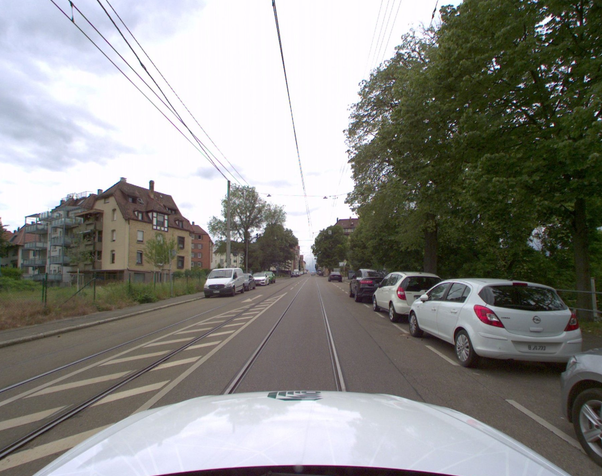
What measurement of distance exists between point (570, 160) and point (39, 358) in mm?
10583

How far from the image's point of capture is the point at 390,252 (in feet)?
89.4

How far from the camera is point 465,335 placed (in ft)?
17.7

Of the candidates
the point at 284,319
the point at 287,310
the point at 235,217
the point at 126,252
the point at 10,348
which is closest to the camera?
the point at 10,348

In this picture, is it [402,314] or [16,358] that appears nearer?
[16,358]

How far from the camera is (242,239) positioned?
237ft

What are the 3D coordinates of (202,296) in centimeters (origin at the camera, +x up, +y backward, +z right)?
(-367, -2009, -619)

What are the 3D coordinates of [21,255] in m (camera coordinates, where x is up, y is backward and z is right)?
(-3.60, -63.02, -55.62)

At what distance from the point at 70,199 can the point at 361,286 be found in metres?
61.0

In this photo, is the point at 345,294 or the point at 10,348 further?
the point at 345,294

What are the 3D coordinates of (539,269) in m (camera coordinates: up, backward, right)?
(-2.12, -22.29, 15.96)

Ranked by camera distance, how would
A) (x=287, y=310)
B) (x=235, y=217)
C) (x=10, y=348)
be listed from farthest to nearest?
(x=235, y=217) → (x=287, y=310) → (x=10, y=348)

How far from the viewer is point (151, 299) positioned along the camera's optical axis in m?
16.8

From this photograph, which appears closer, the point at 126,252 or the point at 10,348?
the point at 10,348

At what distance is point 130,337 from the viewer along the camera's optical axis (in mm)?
7451

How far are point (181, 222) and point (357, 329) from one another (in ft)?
166

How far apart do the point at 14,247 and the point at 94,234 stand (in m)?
34.2

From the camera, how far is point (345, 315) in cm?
1093

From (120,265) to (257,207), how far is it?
108ft

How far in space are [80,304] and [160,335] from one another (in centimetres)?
686

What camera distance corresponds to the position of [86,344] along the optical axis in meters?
6.70

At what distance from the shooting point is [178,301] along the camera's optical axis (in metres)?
17.2

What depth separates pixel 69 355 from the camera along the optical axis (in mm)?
5730
